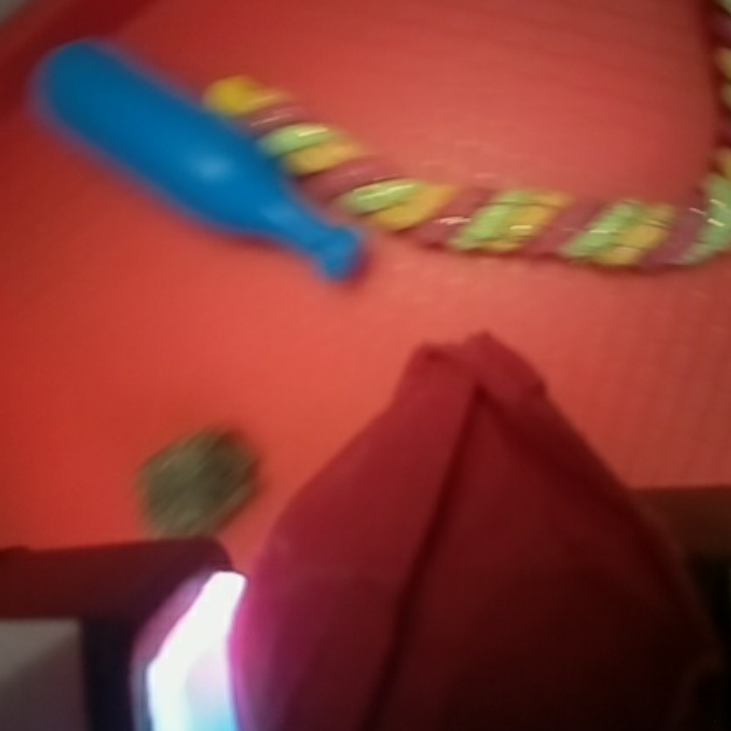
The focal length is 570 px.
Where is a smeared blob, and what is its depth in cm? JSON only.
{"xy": [198, 479], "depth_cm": 16.6}
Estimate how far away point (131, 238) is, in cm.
18.8
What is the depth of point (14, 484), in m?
0.20
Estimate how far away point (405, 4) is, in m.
0.17
